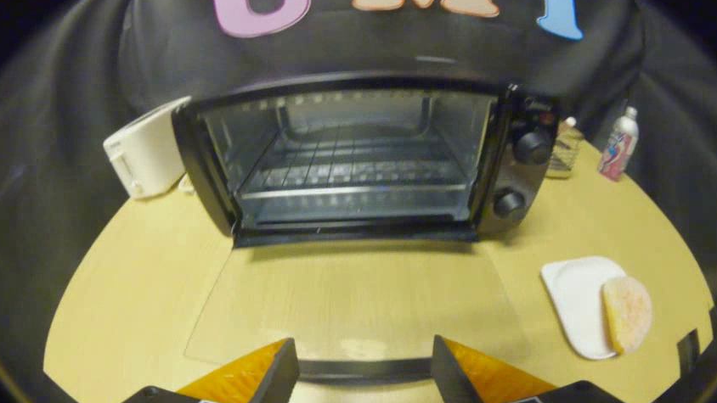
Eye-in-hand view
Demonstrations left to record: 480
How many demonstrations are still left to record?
480 demonstrations
camera distance: the small white plate at 575,294 less than the surface at 400,383? Reply YES or NO.
NO.
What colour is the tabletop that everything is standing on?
Pale yellow
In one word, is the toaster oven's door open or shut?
Open
Depth ordering question: the surface at 223,124 in front of the white appliance at 146,149 relative to the camera? Reply YES or NO.
YES.
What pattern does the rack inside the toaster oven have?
It has a grid of thin metal wires.
